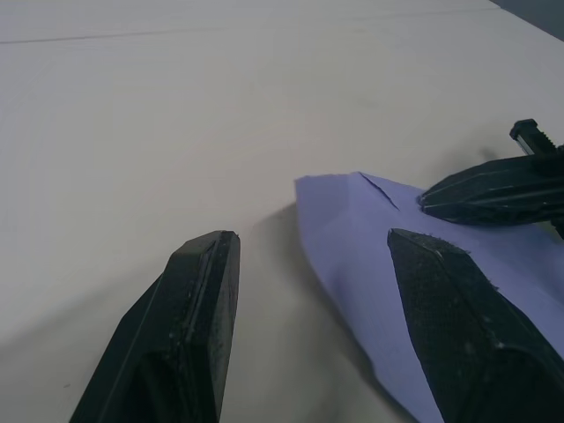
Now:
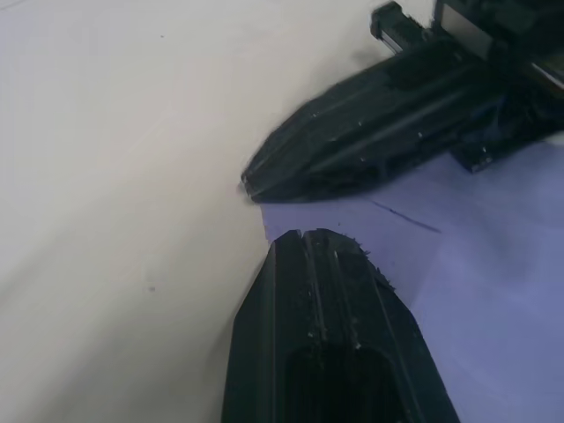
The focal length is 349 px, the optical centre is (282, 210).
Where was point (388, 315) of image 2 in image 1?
on the gripper
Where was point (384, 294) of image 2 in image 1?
on the gripper
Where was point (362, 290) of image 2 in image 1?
on the gripper
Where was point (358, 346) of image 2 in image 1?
on the gripper
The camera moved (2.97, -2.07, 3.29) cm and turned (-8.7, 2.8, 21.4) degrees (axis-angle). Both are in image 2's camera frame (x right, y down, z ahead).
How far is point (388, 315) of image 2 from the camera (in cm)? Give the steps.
Same point in image 1: it moves with the camera, so can't triangulate
Estimated depth ≈ 6.2 cm
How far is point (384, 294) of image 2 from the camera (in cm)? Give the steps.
Same point in image 1: it moves with the camera, so can't triangulate
Estimated depth ≈ 6.7 cm
